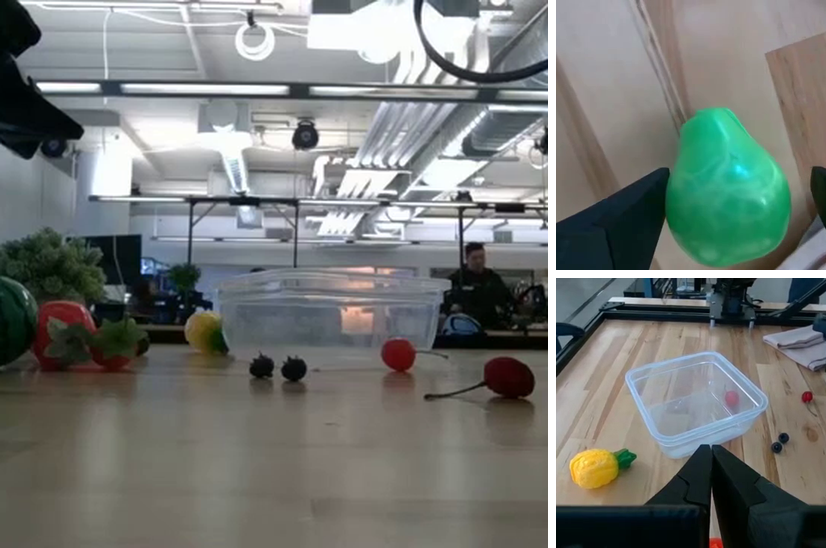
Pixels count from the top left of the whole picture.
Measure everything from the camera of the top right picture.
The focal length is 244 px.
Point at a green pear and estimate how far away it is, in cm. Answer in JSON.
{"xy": [727, 196], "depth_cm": 8.0}
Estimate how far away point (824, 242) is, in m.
0.133
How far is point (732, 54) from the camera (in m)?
0.112
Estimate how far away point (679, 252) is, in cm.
13.4
